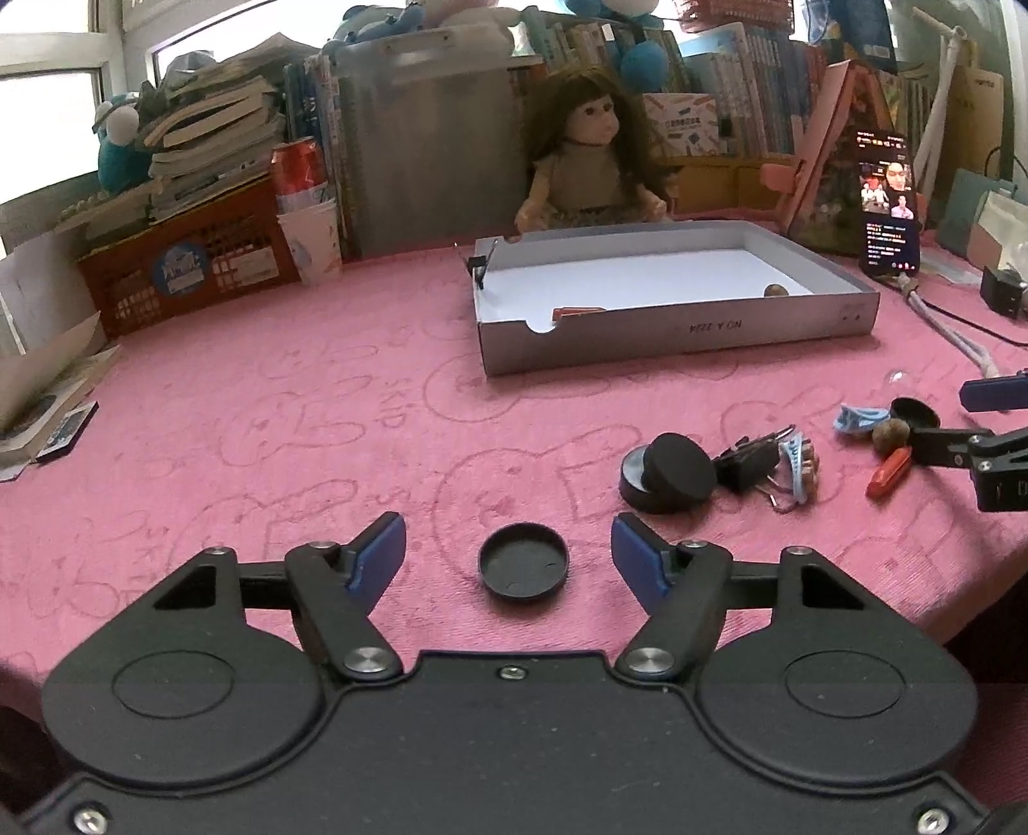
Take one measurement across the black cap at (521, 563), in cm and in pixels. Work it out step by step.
Actual span ≈ 3.4 cm
Opposite edges: (478, 563), (568, 563)
Span in pixels = 568 - 478 = 90 px
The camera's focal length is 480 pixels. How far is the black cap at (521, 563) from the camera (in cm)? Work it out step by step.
Distance from the camera = focal length × actual span / span in pixels = 480 × 3.4 / 90 = 18.1 cm
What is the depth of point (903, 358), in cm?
26.2
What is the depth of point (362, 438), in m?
0.258
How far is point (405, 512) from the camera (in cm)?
20.6
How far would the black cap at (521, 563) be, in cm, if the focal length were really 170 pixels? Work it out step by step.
Distance from the camera = focal length × actual span / span in pixels = 170 × 3.4 / 90 = 6.4 cm
